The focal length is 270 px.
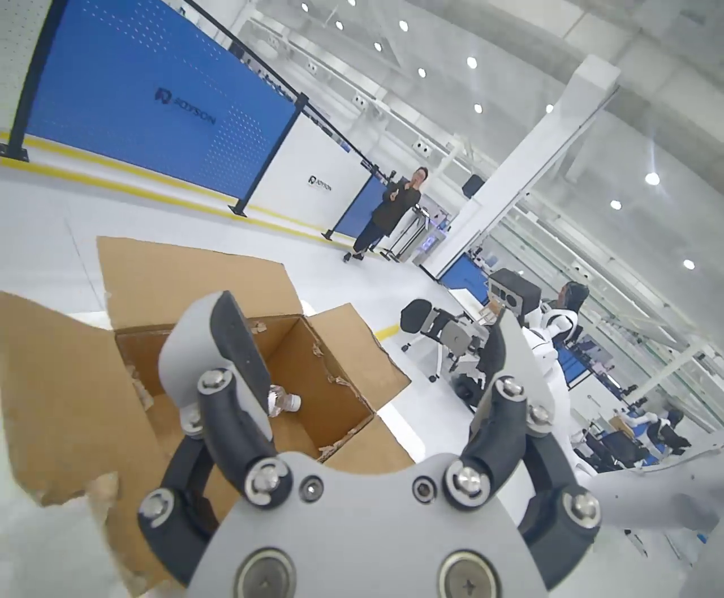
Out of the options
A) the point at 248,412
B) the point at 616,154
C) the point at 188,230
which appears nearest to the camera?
the point at 248,412

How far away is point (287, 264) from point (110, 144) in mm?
1394

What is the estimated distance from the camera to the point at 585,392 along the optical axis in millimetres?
4790

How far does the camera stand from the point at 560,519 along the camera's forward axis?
6.0 centimetres

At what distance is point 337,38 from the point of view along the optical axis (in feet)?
19.592

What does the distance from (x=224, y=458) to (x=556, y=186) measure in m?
8.000

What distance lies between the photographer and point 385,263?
515.1 centimetres

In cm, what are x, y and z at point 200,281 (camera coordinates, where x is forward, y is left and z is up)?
(39.0, 24.6, 2.7)

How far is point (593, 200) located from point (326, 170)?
6.332m

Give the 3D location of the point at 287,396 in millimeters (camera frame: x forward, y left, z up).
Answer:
(514, 155, -186)

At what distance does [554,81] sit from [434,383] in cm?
608.9

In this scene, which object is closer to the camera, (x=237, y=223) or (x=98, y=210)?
(x=98, y=210)

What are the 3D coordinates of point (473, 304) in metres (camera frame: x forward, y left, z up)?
(2.776, -1.078, -0.054)

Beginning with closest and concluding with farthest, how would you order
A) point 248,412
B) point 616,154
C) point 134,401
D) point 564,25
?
point 248,412 → point 134,401 → point 564,25 → point 616,154

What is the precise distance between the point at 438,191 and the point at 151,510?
6.950 metres

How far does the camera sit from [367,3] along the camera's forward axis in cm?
524.3

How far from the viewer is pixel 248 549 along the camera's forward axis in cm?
5.2

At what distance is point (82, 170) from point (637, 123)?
25.284 feet

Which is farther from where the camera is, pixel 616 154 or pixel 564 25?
pixel 616 154

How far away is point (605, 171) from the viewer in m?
5.364

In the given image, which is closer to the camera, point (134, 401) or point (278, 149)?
point (134, 401)

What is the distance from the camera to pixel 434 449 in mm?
1886

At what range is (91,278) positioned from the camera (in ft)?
3.512
